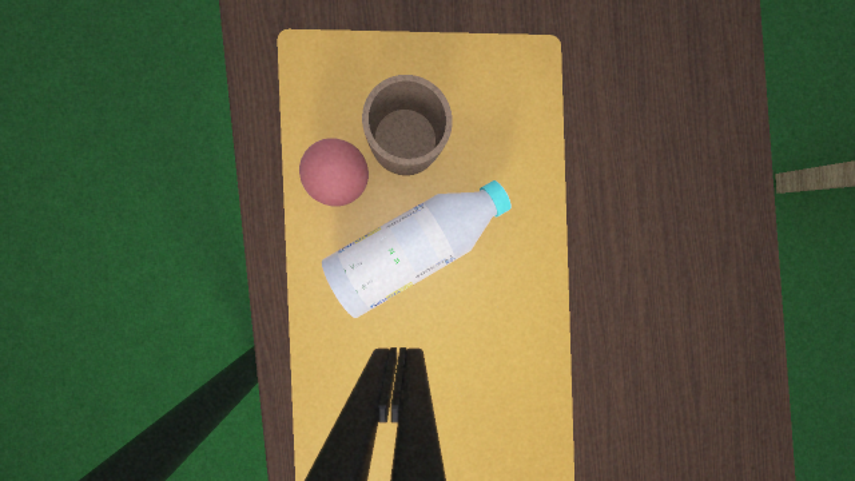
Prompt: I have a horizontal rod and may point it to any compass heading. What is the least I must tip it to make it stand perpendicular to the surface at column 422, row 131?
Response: 90°.

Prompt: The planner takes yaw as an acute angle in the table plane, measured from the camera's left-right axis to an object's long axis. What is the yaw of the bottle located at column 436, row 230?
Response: 30°.

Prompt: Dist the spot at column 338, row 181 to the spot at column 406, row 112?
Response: 4 inches.

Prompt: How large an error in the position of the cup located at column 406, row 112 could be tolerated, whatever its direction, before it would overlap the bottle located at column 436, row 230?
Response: 1 inch.

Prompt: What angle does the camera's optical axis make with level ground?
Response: 84°.

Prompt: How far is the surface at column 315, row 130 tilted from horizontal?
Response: 0°.

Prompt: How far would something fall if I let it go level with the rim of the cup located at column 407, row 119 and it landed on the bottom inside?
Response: 2 inches.

